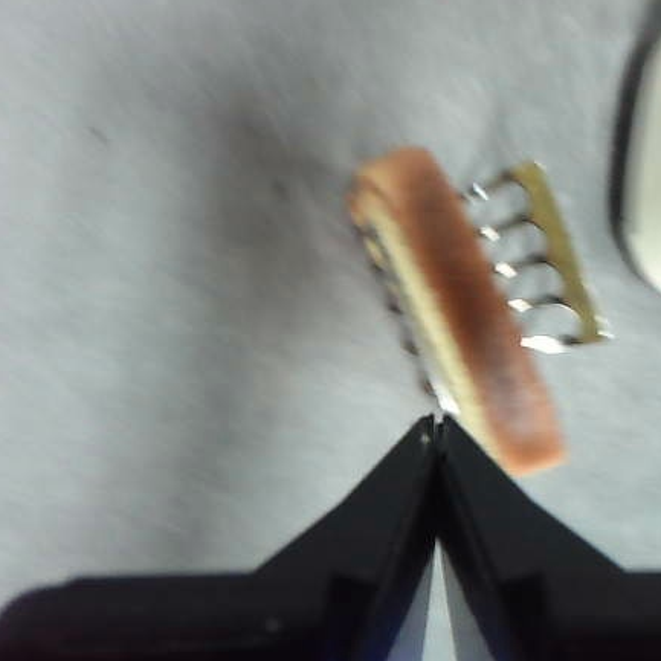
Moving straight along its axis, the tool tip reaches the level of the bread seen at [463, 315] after 3 inches.
